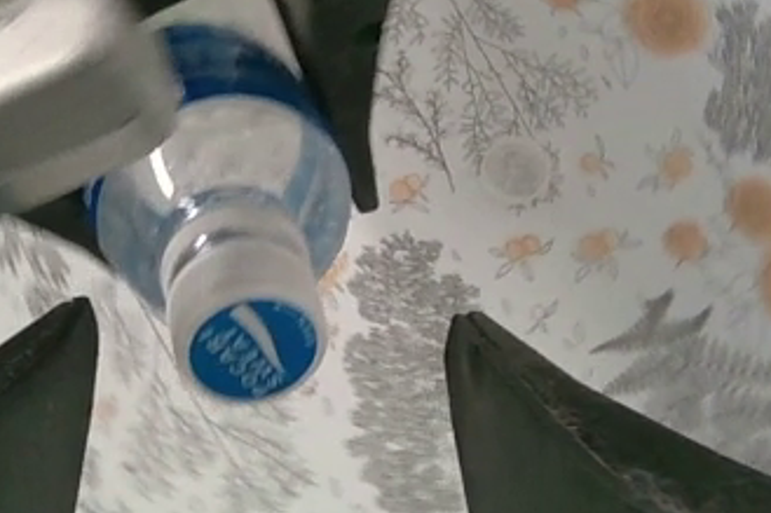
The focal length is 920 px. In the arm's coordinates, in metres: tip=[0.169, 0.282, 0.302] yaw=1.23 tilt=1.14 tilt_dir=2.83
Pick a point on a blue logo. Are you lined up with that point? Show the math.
Blue logo: pixel (254, 352)
Spot straight below the gripper: (280, 346)
Offset right in the image ≈ -0.005 m
Offset up in the image ≈ -0.001 m
Image right, in the arm's axes = (cos(yaw), sin(yaw)) = (cos(1.23), sin(1.23)) = (0.334, 0.942)
Image up, in the arm's axes = (-sin(yaw), cos(yaw)) = (-0.942, 0.334)
Move = offset right × image right + offset up × image up = -0.005 × (0.334, 0.942) + (-0.001) × (-0.942, 0.334) = (-0.001, -0.005) m
New position = tip + move = (0.169, 0.282) + (-0.001, -0.005) = (0.168, 0.277) m
Distance to move = √((-0.001)² + (-0.005)²) = 0.005 m
Lined up (within 0.02 m)? 0.005 < 0.02, so yes
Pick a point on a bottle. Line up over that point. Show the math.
Bottle: pixel (221, 226)
Spot straight below the gripper: (280, 346)
Offset right in the image ≈ -0.013 m
Offset up in the image ≈ 0.024 m
Image right, in the arm's axes = (cos(yaw), sin(yaw)) = (cos(1.23), sin(1.23)) = (0.334, 0.942)
Image up, in the arm's axes = (-sin(yaw), cos(yaw)) = (-0.942, 0.334)
Move = offset right × image right + offset up × image up = -0.013 × (0.334, 0.942) + 0.024 × (-0.942, 0.334) = (-0.027, -0.004) m
New position = tip + move = (0.169, 0.282) + (-0.027, -0.004) = (0.142, 0.278) m
Distance to move = √((-0.027)² + (-0.004)²) = 0.027 m
Already lined up (within 0.02 m)? 0.027 ≥ 0.02, so no
